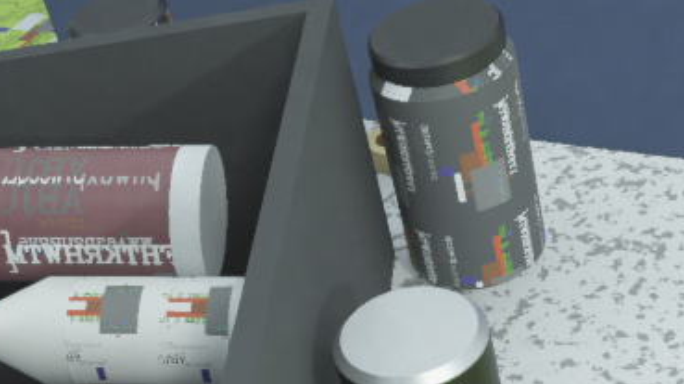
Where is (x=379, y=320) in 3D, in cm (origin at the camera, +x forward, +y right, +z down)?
(64.2, 1.6, 5.4)

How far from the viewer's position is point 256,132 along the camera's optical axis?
32.74 inches

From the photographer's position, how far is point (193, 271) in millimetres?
741

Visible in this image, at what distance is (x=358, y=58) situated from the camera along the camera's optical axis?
1310mm

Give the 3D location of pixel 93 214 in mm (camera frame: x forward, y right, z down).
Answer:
(732, -122, 11)

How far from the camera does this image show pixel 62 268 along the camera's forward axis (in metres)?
0.747

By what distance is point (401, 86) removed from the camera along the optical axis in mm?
775

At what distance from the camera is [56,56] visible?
2.673ft

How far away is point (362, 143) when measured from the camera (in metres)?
0.824

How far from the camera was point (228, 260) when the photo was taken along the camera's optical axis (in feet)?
2.905

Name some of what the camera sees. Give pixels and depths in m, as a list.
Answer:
- bottle (52, 212): 0.734 m
- jar (456, 141): 0.781 m
